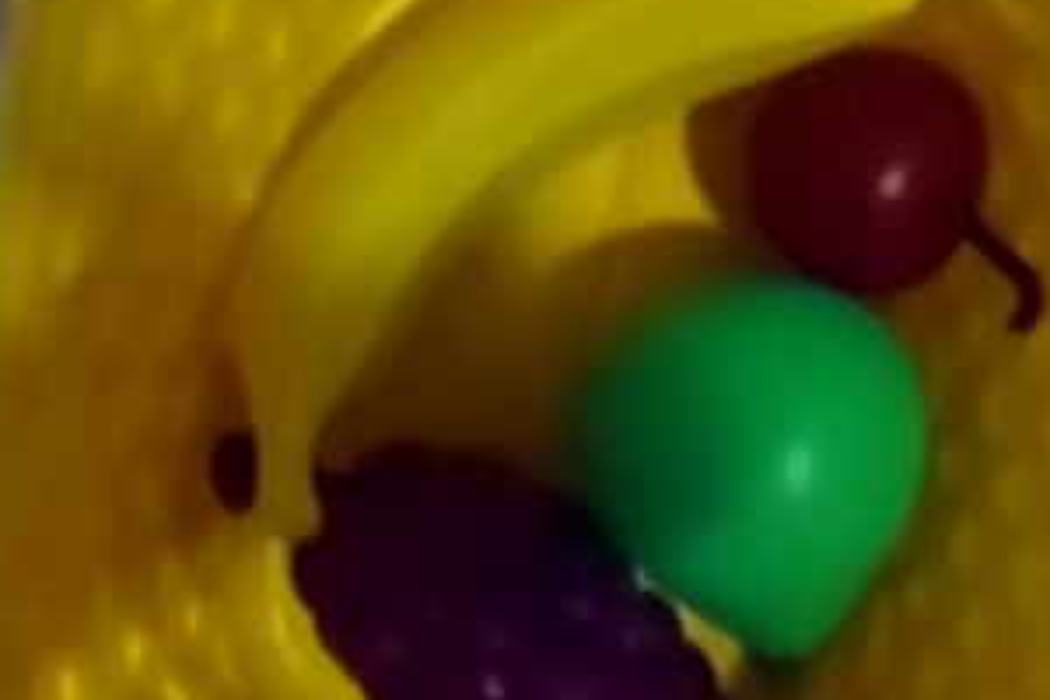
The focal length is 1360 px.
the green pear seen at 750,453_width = 6.6 cm
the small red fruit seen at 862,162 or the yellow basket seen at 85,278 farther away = The small red fruit
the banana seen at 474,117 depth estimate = 23.9 cm
